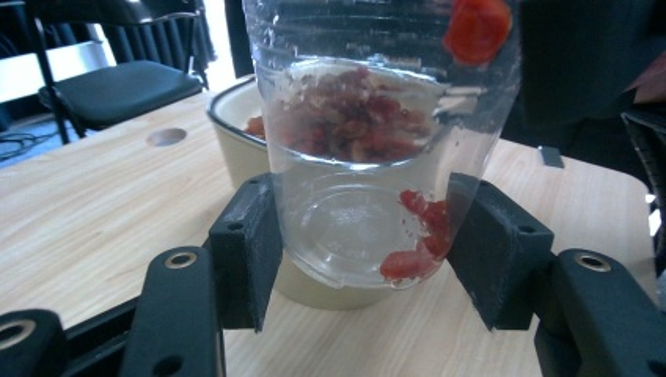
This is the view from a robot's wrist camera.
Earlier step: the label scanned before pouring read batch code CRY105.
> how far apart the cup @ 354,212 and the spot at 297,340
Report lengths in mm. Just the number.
175
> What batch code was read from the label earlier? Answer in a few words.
CRY105
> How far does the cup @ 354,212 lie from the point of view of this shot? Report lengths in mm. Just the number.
79
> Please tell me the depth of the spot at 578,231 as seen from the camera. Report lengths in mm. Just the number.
313
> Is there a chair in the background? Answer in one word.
Yes
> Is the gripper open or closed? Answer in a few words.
Partly open, around a clear cup.
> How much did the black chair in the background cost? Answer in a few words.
Can't tell from the photo.
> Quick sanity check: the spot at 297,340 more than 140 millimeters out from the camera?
yes
